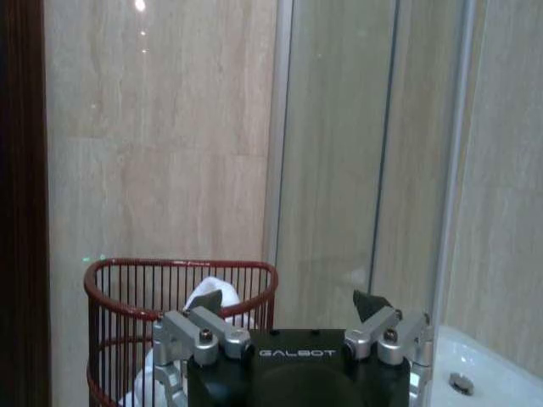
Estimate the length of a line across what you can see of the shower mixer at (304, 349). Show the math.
True span ≈ 16.6 cm
Opposite edges: (153, 349), (433, 349)
Span in the image = 433 − 153 = 280 px
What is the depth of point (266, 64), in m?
0.757
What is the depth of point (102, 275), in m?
0.616
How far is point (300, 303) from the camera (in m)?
0.681
